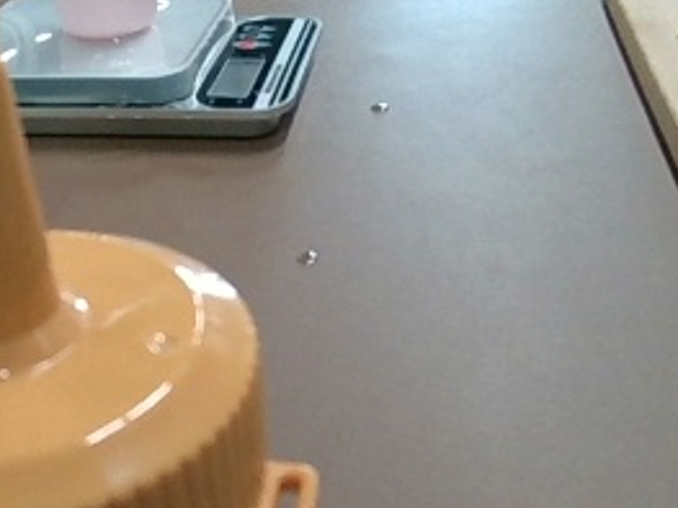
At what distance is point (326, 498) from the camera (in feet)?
0.984

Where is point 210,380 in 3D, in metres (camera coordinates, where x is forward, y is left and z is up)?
(0.087, 0.011, -0.011)

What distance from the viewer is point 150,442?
3.17 inches

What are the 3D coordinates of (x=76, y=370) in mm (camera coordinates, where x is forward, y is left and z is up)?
(84, 23, -10)

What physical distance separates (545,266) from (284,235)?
4.22 inches

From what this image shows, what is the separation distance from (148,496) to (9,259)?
0.024 m

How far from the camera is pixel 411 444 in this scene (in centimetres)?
32.2

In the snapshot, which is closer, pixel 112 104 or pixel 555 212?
pixel 555 212

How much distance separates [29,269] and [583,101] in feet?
1.655

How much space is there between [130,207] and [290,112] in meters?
0.127

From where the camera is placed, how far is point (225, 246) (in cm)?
43.2

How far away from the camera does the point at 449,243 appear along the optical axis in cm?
43.2

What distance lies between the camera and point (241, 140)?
1.723ft

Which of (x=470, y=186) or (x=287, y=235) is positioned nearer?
(x=287, y=235)

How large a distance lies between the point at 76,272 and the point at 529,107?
0.481 m

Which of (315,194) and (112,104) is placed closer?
(315,194)

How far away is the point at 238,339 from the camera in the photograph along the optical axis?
0.301 ft

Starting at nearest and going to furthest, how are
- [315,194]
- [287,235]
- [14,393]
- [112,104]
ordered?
[14,393], [287,235], [315,194], [112,104]

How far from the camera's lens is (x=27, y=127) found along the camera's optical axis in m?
0.533

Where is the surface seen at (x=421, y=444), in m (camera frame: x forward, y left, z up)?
(0.322, -0.026, -0.061)

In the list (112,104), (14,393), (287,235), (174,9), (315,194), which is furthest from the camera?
(174,9)

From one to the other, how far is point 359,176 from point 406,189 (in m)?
0.025

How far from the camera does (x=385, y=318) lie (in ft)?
1.260
